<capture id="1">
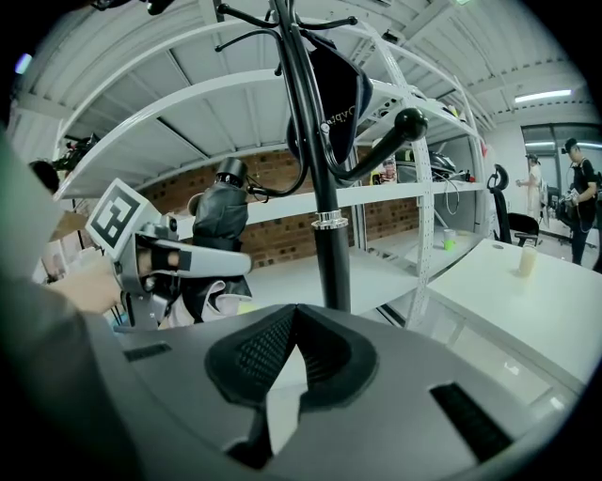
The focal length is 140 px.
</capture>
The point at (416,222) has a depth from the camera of 129.3 centimeters.
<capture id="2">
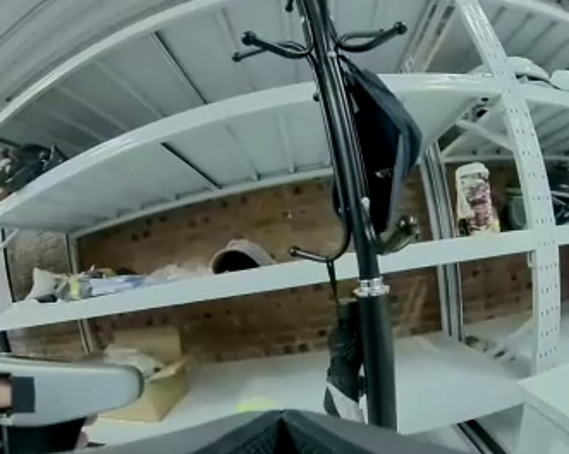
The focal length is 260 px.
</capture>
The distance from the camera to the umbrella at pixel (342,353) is 37.2 centimeters.
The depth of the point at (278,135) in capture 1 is 76.2 centimeters.
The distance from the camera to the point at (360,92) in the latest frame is 40.7 centimeters.
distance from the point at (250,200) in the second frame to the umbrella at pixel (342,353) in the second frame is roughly 101.4 centimeters
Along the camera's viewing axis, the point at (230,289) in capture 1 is 13.2 centimeters out.
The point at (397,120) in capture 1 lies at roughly 6.5 centimeters from the camera.
